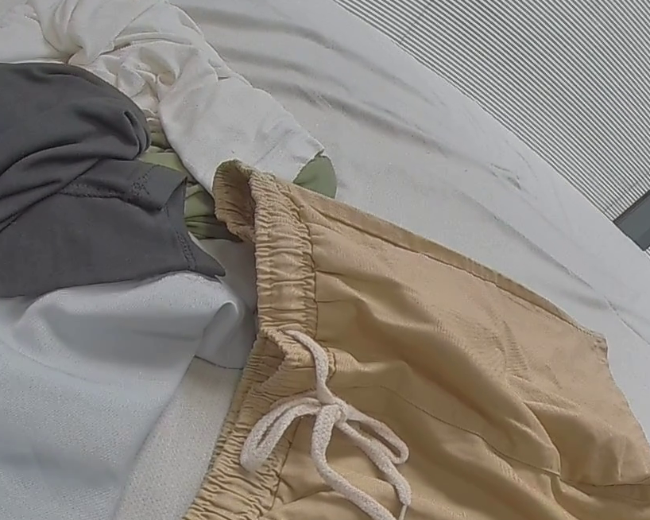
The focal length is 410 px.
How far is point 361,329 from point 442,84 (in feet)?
2.94

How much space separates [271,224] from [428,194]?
0.945ft

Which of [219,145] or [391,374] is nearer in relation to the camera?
[391,374]

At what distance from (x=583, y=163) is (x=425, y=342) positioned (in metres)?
1.30

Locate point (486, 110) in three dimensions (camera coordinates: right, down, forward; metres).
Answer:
(0.442, -0.462, 1.180)

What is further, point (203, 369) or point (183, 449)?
point (203, 369)

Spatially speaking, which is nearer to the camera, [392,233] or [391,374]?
[391,374]

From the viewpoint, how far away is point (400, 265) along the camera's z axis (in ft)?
1.10

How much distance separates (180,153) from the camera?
29.4 cm

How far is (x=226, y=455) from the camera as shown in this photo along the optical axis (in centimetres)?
18.3

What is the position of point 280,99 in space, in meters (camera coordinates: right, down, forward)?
(-0.053, -0.171, 0.465)

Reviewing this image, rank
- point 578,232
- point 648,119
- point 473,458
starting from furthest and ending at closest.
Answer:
point 648,119 > point 578,232 > point 473,458

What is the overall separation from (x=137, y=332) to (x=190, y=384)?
37mm

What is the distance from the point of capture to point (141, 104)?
301 millimetres

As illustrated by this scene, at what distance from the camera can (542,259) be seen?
1.690ft

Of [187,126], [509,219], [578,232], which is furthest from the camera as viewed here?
[578,232]

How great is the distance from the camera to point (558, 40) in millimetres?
1033

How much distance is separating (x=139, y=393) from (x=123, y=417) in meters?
0.01

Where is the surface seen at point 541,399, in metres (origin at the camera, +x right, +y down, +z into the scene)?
(0.160, 0.101, 0.268)

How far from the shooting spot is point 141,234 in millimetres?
220

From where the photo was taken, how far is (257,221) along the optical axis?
0.757 feet

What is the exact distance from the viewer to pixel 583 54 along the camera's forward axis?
1.03 m

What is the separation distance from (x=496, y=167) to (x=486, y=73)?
0.59 m
